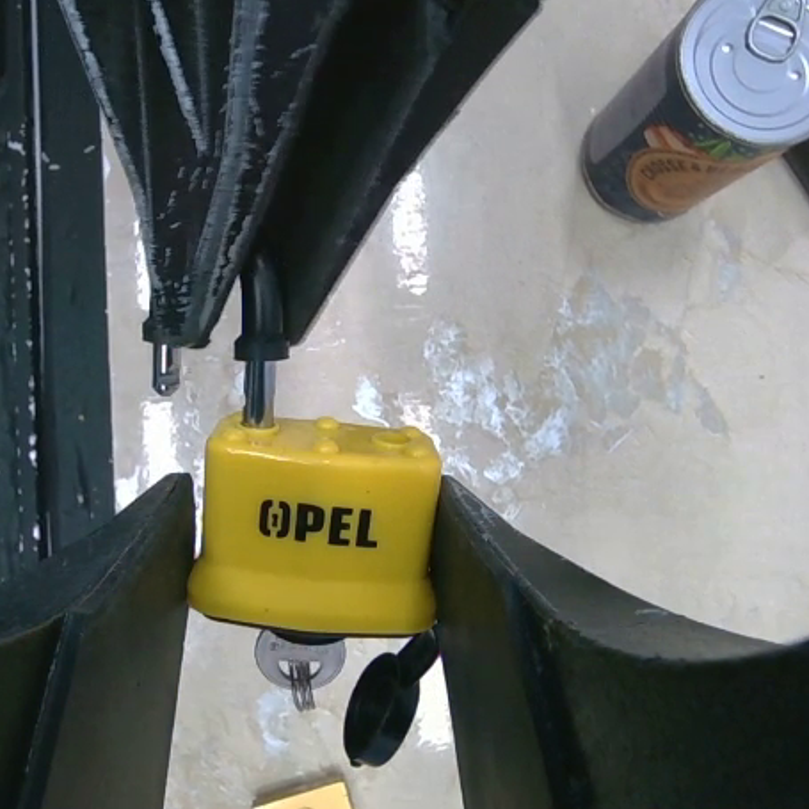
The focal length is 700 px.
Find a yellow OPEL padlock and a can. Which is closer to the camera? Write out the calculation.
Yellow OPEL padlock: pixel (319, 509), depth ≈ 12.6 cm
Can: pixel (754, 73), depth ≈ 28.4 cm
Compare the depths: 12.6 < 28.4
Answer: yellow OPEL padlock
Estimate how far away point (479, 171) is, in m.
0.39
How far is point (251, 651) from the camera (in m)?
0.38
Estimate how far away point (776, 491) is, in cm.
38.1
